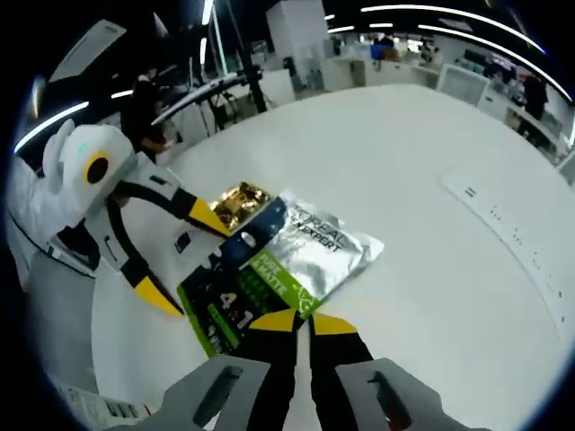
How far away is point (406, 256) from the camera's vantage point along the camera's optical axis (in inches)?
5.21

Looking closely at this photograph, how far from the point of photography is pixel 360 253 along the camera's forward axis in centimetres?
14.1

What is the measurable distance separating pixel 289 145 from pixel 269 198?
12.3 cm

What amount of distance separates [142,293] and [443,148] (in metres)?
0.408

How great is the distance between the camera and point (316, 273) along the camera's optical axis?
140 millimetres

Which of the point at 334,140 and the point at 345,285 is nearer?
the point at 345,285

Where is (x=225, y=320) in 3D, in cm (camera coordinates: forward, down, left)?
(12.7, 7.5, 5.7)

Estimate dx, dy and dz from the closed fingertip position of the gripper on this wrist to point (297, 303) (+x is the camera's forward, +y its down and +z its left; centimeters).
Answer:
(0.0, 0.1, 1.2)

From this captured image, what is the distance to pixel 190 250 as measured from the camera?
18.3 centimetres

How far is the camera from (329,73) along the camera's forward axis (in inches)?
99.62

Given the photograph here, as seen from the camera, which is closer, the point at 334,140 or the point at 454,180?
the point at 454,180

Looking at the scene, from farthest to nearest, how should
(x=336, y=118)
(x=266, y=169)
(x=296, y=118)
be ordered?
(x=296, y=118), (x=336, y=118), (x=266, y=169)

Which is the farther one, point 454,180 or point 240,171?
point 240,171

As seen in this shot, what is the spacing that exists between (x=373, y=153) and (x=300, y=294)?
196 millimetres

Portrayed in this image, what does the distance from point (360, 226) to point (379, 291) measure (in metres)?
0.060

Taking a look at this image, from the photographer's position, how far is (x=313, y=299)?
126 mm

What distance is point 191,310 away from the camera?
137mm

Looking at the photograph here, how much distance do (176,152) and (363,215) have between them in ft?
5.645

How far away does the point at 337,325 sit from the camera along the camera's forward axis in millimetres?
88

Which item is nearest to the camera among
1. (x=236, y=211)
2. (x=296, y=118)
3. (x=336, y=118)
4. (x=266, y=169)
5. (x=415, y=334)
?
(x=415, y=334)

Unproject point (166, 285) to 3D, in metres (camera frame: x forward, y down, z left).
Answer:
(0.160, 0.066, 0.142)

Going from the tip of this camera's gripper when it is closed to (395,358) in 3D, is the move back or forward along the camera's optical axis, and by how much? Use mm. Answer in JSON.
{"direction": "back", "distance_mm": 39}

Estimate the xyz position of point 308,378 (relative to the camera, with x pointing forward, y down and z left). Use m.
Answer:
(0.093, 0.100, -0.006)

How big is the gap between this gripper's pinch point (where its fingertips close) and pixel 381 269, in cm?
5.5

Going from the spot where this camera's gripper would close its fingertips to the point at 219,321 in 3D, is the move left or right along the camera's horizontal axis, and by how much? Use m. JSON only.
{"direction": "left", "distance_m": 0.074}

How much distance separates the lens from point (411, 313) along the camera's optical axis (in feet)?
0.343

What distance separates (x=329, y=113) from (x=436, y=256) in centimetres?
34.4
